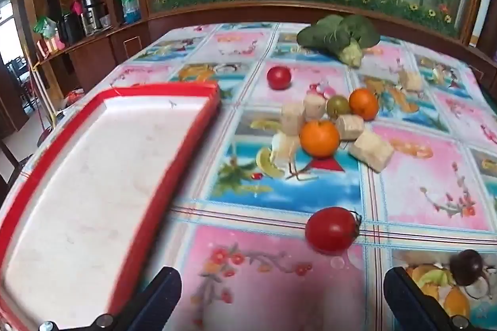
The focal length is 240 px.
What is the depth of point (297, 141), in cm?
22.6
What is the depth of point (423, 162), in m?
0.218
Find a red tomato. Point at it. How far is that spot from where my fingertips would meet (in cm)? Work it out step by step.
Where the fingertips would meet: pixel (281, 261), depth ≈ 13.1 cm
Red tomato: pixel (332, 230), depth ≈ 14.5 cm
Ahead = object depth - fingertip depth = 14.5 - 13.1 = 1.4 cm
Right of the fingertips ≈ 3.1 cm
Down from the fingertips ≈ -1.5 cm
Total distance = √(ahead² + right² + down²) = √(1.4² + 3.1² + (-1.5)²) = 3.7 cm
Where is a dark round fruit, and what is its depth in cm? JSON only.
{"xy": [467, 265], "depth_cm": 13.3}
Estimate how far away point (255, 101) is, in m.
0.266
